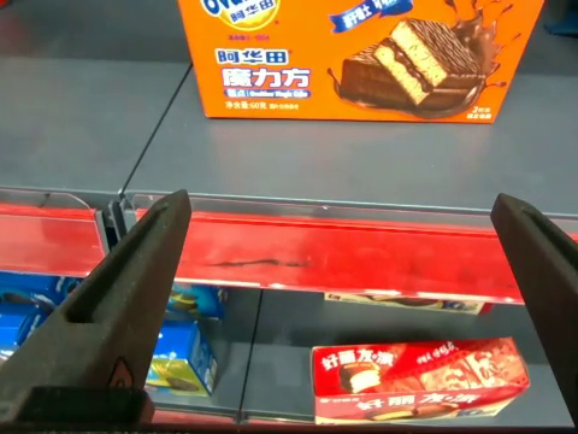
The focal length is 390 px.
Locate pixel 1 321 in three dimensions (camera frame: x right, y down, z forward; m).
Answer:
(-0.328, 0.120, 0.475)

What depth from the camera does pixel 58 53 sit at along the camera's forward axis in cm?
30.3

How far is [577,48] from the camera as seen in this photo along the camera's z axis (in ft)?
0.897

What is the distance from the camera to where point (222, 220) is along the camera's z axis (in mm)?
199

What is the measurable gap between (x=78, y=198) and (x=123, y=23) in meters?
0.187

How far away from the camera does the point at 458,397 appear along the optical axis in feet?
1.422

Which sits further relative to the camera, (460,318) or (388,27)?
(460,318)

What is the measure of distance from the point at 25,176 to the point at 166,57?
12.8 centimetres

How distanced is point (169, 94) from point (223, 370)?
40.6 centimetres

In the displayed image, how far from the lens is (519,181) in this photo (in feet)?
0.650

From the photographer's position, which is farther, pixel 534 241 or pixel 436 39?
pixel 436 39

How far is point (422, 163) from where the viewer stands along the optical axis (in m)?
0.210

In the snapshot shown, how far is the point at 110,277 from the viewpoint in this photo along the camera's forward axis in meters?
0.087

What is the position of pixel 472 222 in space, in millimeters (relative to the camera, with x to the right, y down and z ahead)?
(89, 3, 186)

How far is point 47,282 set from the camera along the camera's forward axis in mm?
514

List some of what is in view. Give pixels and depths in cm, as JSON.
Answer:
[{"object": "orange box", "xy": [353, 54], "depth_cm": 20.6}]

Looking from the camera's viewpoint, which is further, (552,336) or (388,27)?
(388,27)

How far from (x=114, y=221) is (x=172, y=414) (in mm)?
403
